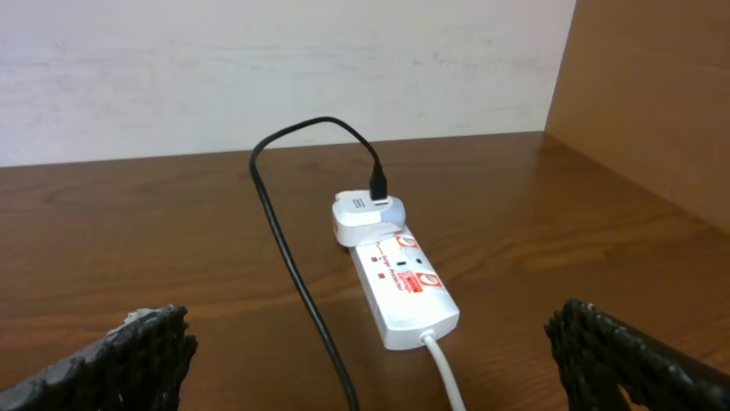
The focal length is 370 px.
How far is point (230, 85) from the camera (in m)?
0.55
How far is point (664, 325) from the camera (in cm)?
31.0
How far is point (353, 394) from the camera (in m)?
0.25
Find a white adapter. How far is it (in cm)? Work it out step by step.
Pixel: (366, 218)
Opposite edges: (333, 218), (404, 218)
Apparent size = 404 − 333 = 71 px
Physical size ≈ 6.8 cm
Distance from the camera = focal length × physical size / apparent size = 370 × 6.8 / 71 = 35.4 cm
